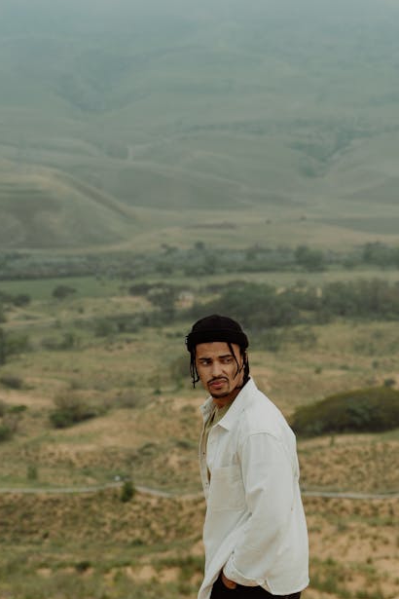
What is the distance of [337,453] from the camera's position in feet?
84.8

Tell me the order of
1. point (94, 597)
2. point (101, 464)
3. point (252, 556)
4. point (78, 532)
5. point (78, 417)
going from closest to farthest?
1. point (252, 556)
2. point (94, 597)
3. point (78, 532)
4. point (101, 464)
5. point (78, 417)

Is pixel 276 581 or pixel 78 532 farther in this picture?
pixel 78 532

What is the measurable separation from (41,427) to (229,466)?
30.1m

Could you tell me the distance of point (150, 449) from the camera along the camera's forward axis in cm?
2890

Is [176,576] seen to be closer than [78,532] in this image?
Yes

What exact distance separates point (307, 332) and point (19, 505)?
3156 centimetres

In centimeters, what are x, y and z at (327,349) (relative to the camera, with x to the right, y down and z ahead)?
(626, 243, 4975)

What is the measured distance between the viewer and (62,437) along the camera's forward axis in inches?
1215

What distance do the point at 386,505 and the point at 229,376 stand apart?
57.6 ft

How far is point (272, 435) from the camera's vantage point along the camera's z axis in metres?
4.07

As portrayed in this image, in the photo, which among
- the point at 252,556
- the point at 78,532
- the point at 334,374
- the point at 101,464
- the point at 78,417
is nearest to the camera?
the point at 252,556

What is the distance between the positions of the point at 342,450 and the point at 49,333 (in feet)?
111

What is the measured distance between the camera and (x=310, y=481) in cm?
2419

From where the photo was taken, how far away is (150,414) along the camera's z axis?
33488 millimetres

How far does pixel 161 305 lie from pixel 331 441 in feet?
128

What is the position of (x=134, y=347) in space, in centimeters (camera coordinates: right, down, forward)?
(-327, 243, 5199)

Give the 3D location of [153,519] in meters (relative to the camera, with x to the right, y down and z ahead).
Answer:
(-0.99, 4.70, 21.76)

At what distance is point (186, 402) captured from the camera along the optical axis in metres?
34.6

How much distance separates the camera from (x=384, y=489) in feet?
74.1

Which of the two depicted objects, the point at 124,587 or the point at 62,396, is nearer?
the point at 124,587

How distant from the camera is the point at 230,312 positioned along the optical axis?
193 ft

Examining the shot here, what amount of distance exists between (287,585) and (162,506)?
60.4 feet
